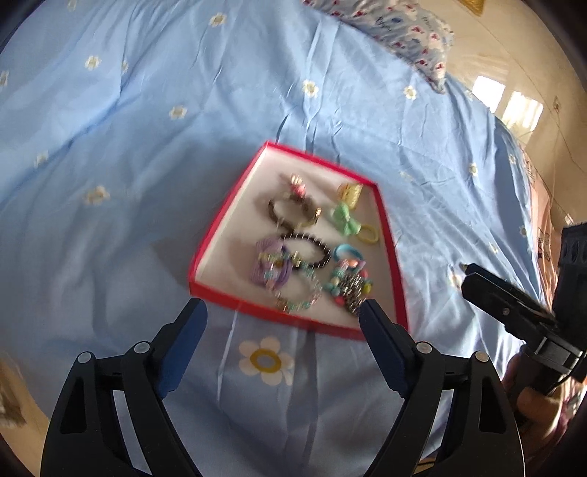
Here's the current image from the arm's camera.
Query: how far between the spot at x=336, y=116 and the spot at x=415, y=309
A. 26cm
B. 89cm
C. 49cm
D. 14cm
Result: C
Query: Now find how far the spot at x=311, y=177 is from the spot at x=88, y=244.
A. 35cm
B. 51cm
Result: A
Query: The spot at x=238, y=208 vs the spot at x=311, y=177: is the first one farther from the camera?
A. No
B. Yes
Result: A
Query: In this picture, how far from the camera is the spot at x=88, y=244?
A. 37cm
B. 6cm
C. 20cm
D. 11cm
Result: C
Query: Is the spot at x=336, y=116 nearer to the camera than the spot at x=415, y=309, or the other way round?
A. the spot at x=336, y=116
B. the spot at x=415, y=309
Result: B
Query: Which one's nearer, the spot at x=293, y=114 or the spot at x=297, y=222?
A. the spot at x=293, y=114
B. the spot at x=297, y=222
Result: B
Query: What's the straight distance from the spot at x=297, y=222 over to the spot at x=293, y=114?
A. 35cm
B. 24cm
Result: A
